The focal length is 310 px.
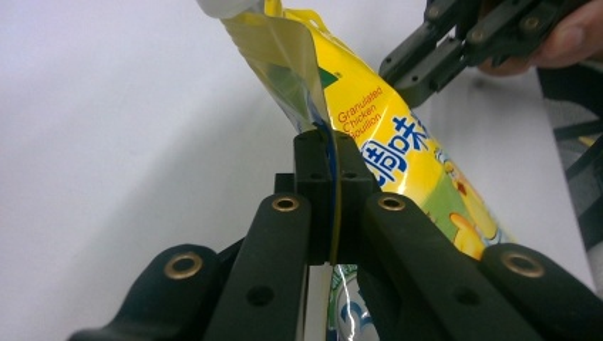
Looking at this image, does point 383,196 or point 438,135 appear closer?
point 383,196

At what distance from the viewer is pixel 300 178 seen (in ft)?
0.282

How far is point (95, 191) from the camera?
16.5 cm

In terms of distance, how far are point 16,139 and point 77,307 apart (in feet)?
0.375

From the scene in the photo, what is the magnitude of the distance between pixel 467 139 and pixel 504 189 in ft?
0.148

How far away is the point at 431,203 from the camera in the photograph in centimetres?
10.3

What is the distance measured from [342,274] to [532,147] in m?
0.209

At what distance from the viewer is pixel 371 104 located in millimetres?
122

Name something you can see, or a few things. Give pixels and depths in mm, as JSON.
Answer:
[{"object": "pouch", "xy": [384, 135], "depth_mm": 116}]

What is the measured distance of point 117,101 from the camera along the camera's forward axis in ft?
0.678

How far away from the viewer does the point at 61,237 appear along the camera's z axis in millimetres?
147

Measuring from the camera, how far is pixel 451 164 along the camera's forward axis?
121mm

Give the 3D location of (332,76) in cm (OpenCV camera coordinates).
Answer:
(1.2, -3.8, 12.3)

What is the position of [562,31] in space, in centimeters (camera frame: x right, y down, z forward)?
(12.4, -6.6, 14.6)

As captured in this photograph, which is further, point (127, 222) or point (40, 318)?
point (127, 222)

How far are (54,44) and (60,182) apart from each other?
13.8cm

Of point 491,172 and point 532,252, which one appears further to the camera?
point 491,172

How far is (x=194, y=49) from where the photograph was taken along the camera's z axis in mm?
254
